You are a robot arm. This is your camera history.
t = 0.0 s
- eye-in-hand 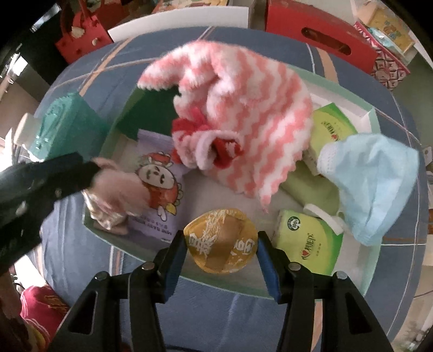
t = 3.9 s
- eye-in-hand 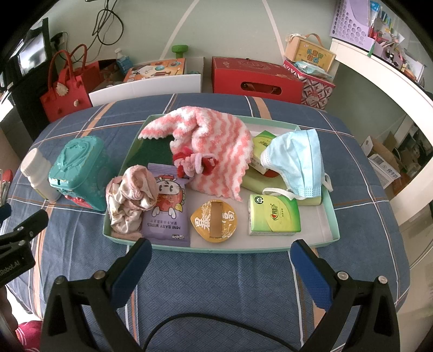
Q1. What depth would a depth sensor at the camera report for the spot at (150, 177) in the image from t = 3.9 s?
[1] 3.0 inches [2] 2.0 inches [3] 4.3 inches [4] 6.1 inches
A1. 4

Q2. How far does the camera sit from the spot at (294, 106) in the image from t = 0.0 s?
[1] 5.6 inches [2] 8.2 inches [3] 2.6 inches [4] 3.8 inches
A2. 4

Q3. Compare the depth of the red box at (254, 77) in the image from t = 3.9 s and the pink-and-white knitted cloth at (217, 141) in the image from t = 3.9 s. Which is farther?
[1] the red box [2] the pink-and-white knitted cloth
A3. 1

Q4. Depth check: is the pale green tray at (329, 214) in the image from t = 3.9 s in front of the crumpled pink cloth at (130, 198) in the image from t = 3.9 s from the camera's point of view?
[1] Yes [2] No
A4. 2

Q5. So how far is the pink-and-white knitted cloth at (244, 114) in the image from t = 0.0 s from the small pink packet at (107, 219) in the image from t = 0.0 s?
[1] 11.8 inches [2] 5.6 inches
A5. 2

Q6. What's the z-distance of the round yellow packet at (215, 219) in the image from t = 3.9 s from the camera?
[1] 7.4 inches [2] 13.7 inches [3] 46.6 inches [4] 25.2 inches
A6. 1

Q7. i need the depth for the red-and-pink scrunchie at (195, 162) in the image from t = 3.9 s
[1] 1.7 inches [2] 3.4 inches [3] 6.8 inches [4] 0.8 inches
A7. 3

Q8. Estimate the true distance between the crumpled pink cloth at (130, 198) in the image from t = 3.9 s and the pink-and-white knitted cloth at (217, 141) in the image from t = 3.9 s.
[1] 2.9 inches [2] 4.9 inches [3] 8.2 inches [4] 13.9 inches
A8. 2

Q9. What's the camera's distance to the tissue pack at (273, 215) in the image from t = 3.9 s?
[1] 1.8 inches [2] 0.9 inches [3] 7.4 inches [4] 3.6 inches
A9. 3

